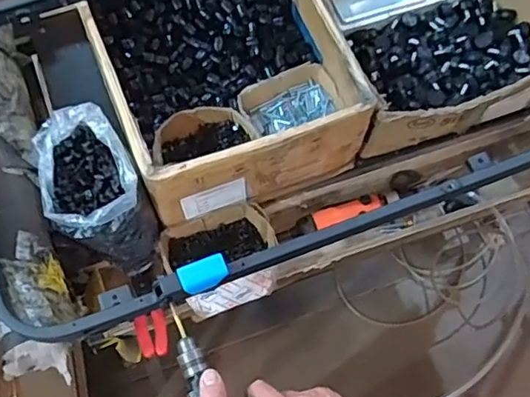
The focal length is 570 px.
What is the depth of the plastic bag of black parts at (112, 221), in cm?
85.5
